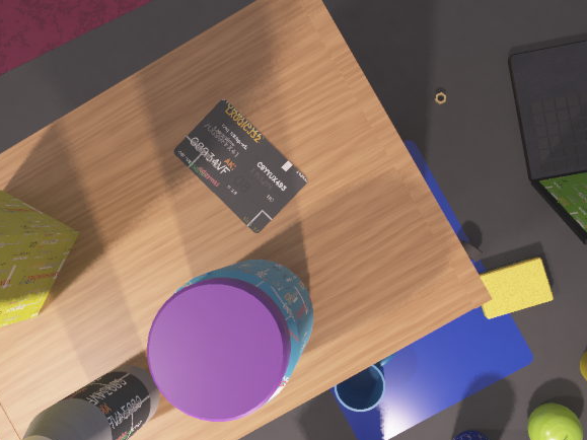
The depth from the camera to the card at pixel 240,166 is 36 centimeters.
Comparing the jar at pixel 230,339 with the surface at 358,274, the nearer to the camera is the jar at pixel 230,339.
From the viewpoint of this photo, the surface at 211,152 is 37 centimeters away.
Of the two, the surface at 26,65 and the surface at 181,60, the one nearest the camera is the surface at 181,60.
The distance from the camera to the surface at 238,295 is 26 centimeters.
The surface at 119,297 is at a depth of 38 centimeters.
